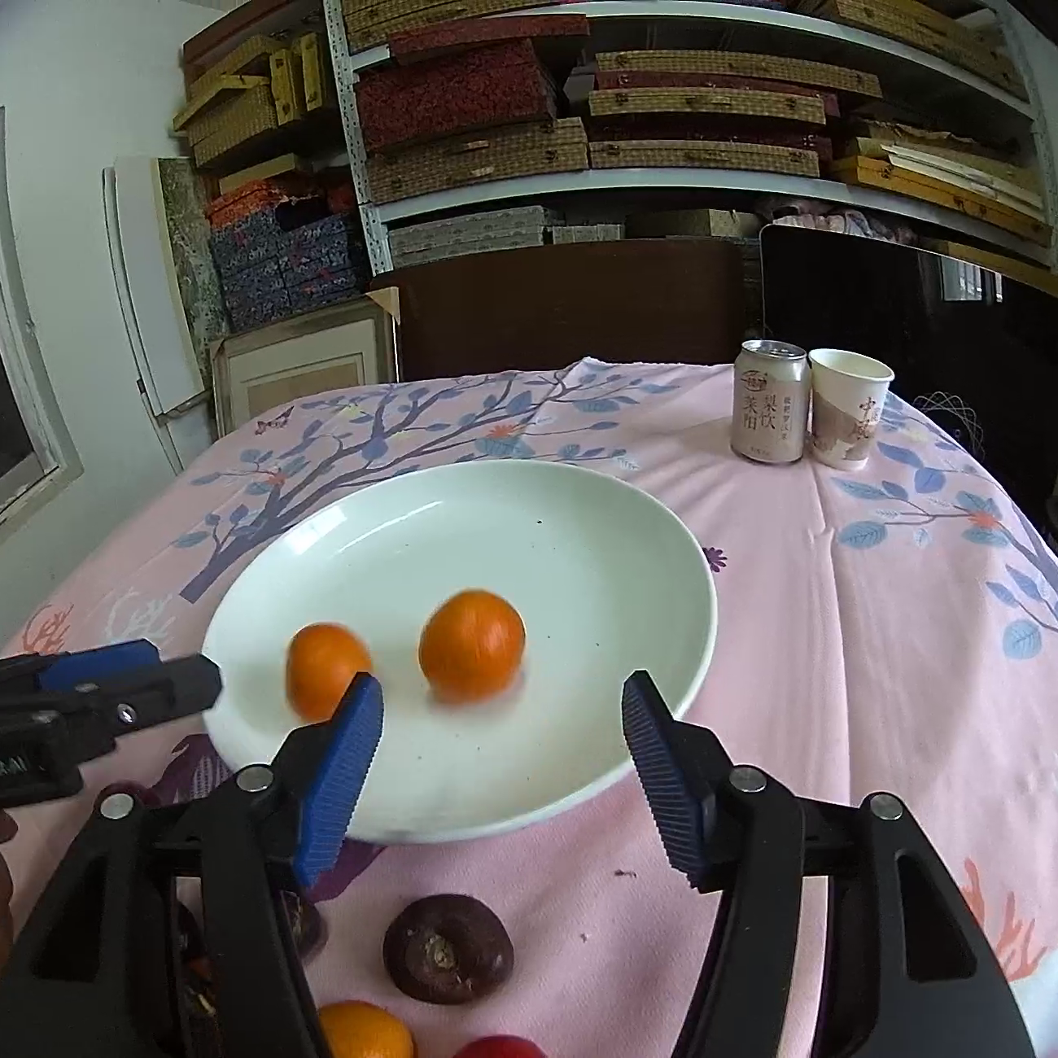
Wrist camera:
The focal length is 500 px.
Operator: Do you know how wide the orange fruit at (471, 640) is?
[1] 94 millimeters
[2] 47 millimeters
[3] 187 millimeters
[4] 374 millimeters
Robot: 2
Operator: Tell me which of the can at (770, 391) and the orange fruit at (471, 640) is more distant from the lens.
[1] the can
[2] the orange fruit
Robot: 1
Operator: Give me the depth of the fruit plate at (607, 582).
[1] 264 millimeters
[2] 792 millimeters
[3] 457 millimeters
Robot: 1
